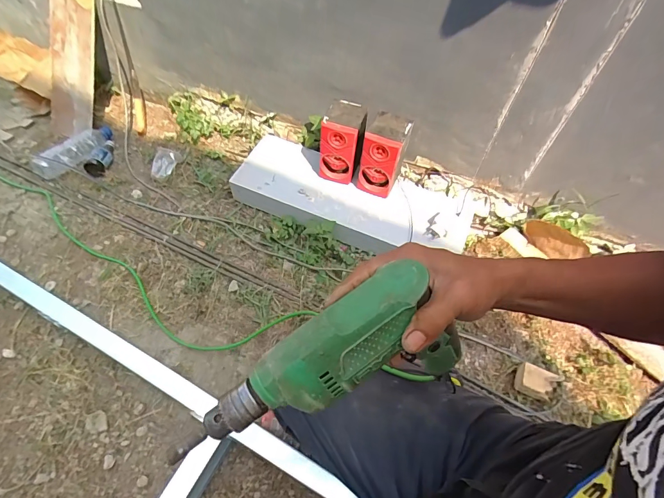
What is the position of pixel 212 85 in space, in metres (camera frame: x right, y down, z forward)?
(-0.348, -0.477, 1.093)

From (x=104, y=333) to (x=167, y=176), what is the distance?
18.85 inches

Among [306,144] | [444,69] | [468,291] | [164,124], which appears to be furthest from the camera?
[164,124]

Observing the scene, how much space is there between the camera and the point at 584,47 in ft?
2.139

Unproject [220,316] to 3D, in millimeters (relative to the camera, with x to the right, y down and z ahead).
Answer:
(-247, 149, 830)

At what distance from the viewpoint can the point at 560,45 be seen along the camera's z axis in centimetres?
65.4

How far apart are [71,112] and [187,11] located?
0.490 m

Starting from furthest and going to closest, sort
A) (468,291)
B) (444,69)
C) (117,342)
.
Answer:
(444,69) > (117,342) > (468,291)

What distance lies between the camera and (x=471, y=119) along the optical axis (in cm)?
83.2

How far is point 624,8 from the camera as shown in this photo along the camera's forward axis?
59.8cm

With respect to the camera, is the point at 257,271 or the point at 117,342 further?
the point at 257,271

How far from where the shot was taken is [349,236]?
91.8cm

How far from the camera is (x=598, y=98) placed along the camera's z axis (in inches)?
27.59

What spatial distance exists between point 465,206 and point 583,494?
0.813 m

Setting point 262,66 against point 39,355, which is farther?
point 262,66

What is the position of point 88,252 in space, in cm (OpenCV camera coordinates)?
(-58.8, 0.9, 90.6)

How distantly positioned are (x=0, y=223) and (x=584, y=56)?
134.3 centimetres

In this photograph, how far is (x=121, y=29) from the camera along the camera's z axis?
1.031m

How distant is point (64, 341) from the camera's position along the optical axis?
0.789 m

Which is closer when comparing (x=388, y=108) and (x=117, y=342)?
(x=117, y=342)

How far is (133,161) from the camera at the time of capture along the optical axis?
3.578 feet

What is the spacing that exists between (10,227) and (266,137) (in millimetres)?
684

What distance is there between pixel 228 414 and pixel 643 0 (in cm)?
81.1
